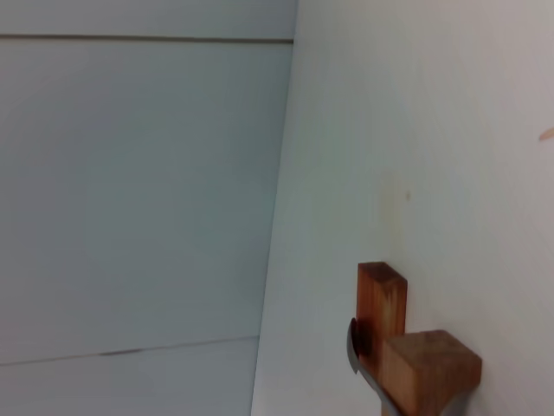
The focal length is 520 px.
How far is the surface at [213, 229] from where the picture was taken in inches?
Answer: 22.9
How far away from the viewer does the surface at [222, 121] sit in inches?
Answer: 20.0
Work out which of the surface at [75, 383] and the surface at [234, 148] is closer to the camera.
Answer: surface at [234, 148]
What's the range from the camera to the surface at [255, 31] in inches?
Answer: 18.3
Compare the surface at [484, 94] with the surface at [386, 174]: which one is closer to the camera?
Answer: surface at [484, 94]
